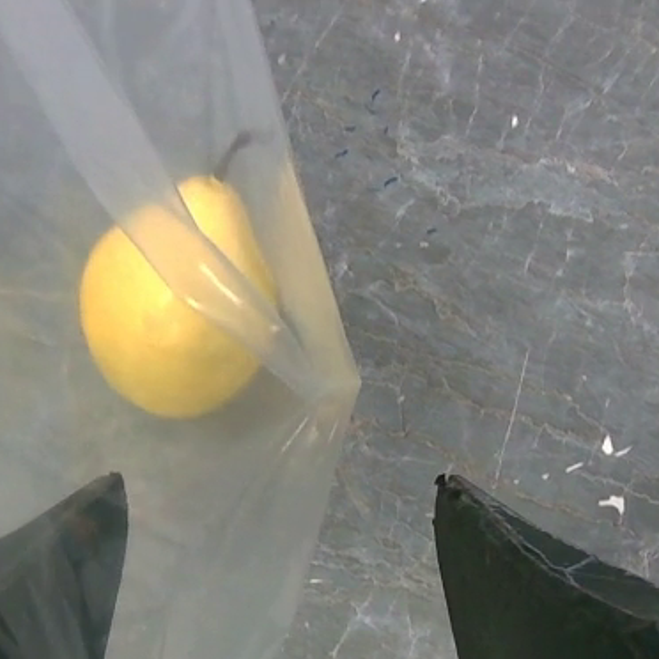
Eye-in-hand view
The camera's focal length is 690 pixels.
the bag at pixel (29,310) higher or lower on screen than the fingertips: higher
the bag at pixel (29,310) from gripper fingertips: 24 centimeters
